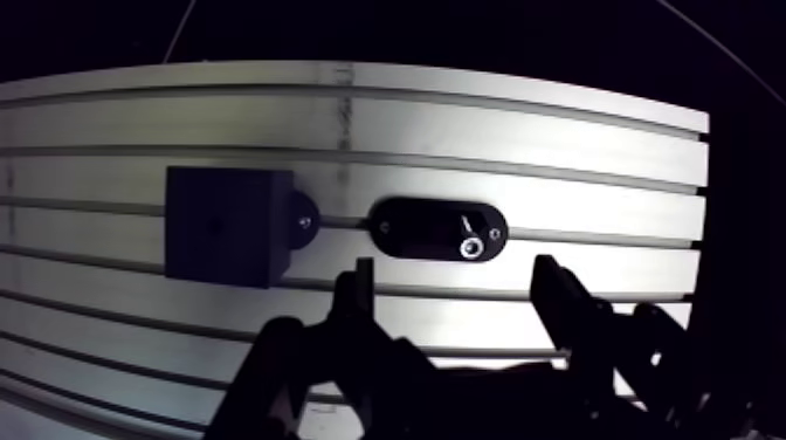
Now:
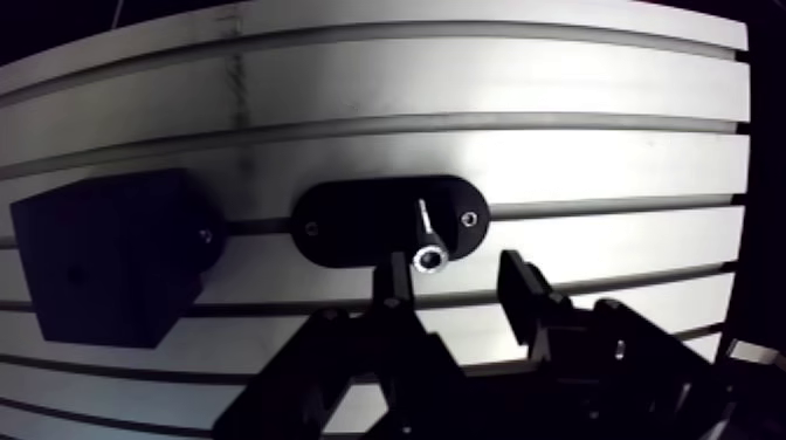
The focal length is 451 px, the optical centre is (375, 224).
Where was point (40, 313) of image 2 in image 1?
[169, 254]
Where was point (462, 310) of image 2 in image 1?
[482, 304]
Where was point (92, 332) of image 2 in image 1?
[216, 273]
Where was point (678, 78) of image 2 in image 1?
[651, 151]
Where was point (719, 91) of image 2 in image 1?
[683, 162]
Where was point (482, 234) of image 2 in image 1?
[501, 246]
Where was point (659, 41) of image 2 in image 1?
[639, 123]
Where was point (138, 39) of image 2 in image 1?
[272, 71]
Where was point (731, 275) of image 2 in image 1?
[689, 305]
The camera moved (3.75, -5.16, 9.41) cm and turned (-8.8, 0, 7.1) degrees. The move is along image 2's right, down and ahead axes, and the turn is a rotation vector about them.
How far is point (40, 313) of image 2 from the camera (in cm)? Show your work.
Match in image 1: (169, 254)
Lens distortion: too large to triangulate
Estimated depth ≈ 18.0 cm
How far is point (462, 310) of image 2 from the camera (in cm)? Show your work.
Match in image 1: (482, 304)
Lens distortion: small
With the camera's turn undone = (482, 304) rotated by (8.8, 0, -7.1) degrees = (485, 220)
Parallax in y = 220 − 310 = -90 px
Pixels from centre = 220 − 224 = -4 px
Depth = (focal length × move down − pixels from centre × move ahead) / parallax = (451 × (-5.16) − (-4) × 9.41) / (-90) = (-2327.16 − (-37.64)) / (-90) = -2289.52 / (-90) = 25.4 cm
